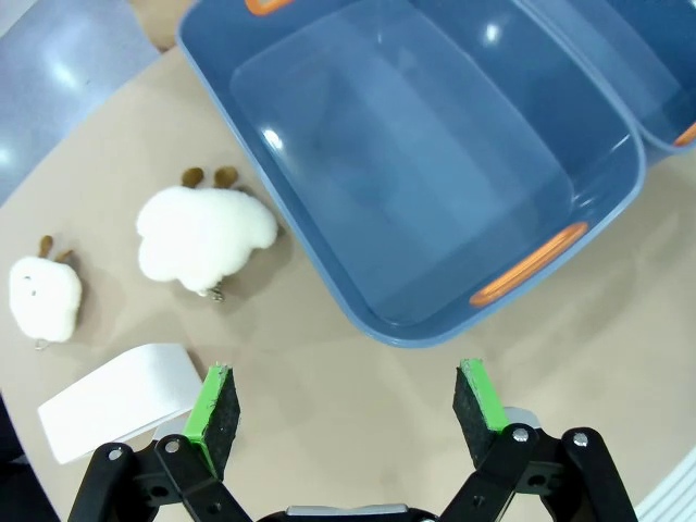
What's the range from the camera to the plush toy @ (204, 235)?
24.6 cm.
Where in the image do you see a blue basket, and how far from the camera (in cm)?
(413, 185), 27.9 cm
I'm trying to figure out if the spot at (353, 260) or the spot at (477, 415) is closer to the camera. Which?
The spot at (477, 415).
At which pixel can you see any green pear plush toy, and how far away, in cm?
Not in frame.
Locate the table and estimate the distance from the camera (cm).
(359, 364), 27.1 cm
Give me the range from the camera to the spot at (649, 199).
26.6 cm.
